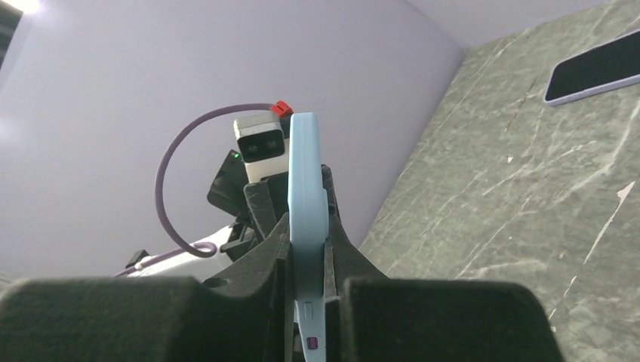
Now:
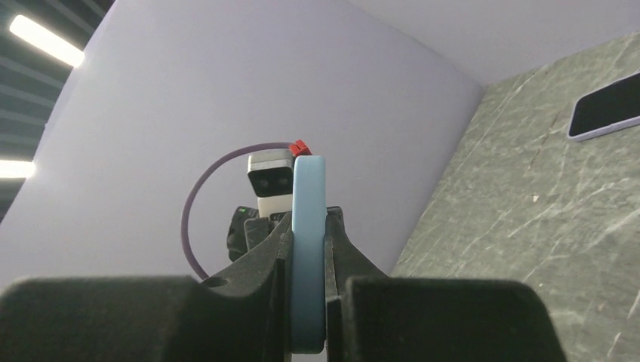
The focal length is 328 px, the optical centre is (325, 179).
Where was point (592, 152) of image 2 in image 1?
[565, 116]
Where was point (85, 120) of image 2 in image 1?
[46, 70]
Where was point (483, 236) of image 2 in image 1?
[459, 195]
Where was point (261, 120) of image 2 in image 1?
[240, 76]
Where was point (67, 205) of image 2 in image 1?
[32, 163]
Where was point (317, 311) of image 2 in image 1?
moved
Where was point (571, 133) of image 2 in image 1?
[547, 97]
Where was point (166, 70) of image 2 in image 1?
[135, 18]
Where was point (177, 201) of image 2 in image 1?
[154, 160]
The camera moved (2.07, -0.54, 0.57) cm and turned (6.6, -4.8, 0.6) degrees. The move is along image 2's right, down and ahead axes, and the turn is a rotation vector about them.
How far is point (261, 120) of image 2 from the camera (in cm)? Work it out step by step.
Same point in image 1: (240, 76)
Lens distortion: small
Without the rotation = (240, 76) rotated by (-6.6, 4.8, -0.6) degrees = (270, 118)
Parallax in x = 270 - 261 = 9 px, too small to triangulate
Depth by eye: about 79.4 cm
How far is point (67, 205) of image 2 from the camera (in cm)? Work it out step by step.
Same point in image 1: (32, 163)
Lens distortion: small
Without the rotation = (32, 163) rotated by (-6.6, 4.8, -0.6) degrees = (78, 203)
Parallax in x = 78 - 67 = 11 px
Pixels from centre = 78 - 325 = -247 px
Depth = (focal length * move right - pixels from centre * move ahead) / parallax = (328 * 2.07 - (-247) * 0.57) / 11 = (678.96 - (-140.79)) / 11 = 819.75 / 11 = 74.5 cm
